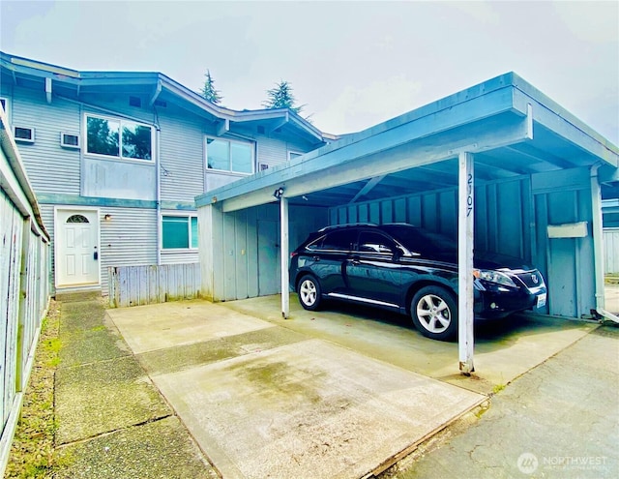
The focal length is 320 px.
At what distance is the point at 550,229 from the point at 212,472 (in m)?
6.04

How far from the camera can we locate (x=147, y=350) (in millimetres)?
4246

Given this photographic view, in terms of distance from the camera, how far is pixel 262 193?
6574mm

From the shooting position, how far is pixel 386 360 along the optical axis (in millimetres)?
3748

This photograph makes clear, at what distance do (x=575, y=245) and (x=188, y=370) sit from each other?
619 cm

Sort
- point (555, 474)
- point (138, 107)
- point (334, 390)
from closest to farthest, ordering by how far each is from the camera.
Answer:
point (555, 474), point (334, 390), point (138, 107)

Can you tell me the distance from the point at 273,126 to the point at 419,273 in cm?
976

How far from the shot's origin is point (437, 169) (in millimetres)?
5012

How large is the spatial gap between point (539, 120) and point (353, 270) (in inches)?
134

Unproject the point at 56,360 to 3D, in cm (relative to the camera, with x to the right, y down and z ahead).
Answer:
(-302, 144, 385)

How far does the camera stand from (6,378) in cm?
216

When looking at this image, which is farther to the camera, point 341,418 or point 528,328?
point 528,328

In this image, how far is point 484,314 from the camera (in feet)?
13.5

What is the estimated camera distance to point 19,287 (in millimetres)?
2717

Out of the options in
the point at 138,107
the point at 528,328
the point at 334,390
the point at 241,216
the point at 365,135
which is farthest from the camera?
the point at 138,107

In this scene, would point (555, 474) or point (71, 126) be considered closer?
point (555, 474)

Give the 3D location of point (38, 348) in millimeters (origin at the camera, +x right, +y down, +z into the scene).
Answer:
(-3592, 1447, 4266)

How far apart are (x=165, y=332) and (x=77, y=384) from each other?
1.98 meters

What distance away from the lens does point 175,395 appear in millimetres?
2941

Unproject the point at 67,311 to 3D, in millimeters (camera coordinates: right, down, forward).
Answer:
(-5246, 1550, 6977)

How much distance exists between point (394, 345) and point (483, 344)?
121 cm

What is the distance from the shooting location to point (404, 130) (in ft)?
11.6

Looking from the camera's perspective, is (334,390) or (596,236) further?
(596,236)
